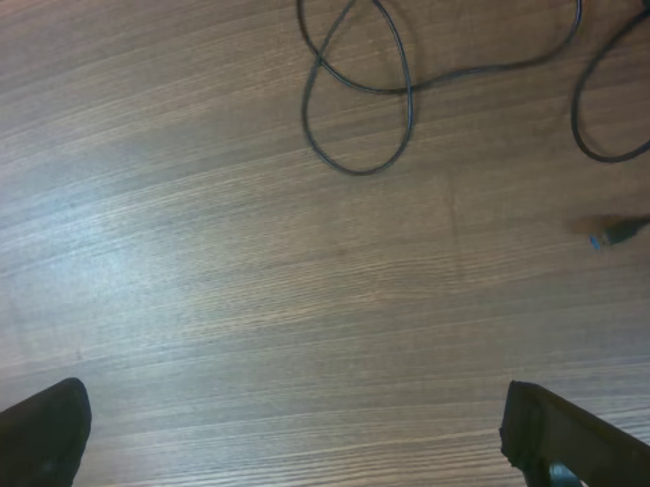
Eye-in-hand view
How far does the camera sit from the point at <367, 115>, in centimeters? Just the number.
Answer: 39
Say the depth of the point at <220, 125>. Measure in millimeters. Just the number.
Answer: 409
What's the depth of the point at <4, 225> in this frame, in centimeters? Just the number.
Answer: 44
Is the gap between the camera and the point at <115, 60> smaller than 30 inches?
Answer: yes
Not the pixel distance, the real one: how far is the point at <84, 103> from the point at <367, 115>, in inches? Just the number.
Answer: 11
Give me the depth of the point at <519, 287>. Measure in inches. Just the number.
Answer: 15
